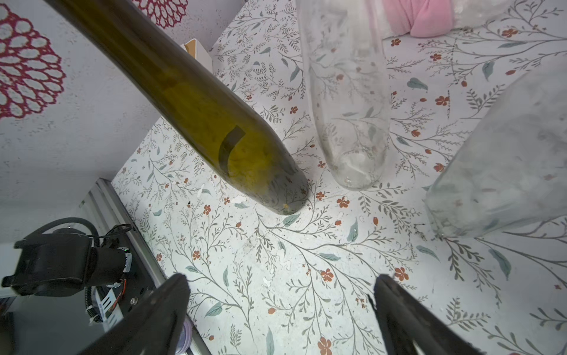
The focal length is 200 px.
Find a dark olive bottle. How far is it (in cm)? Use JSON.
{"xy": [223, 128], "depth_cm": 15.1}
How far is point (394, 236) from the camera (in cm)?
25.5
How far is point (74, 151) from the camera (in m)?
0.525
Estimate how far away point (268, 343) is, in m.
0.267
